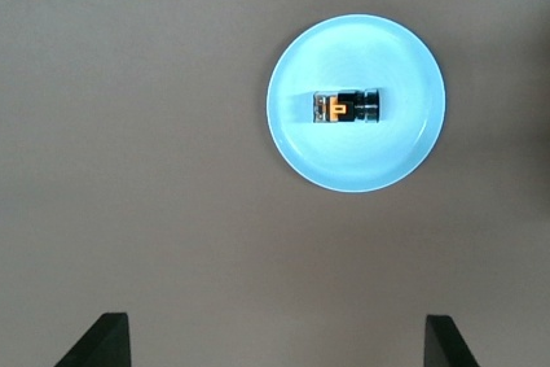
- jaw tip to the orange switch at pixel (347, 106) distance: 36.6 cm
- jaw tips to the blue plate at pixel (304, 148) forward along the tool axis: 38.8 cm
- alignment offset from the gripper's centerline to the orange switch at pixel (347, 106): Right by 4.9 cm and up by 7.8 cm
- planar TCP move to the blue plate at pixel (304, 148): Right by 0.6 cm and up by 3.4 cm
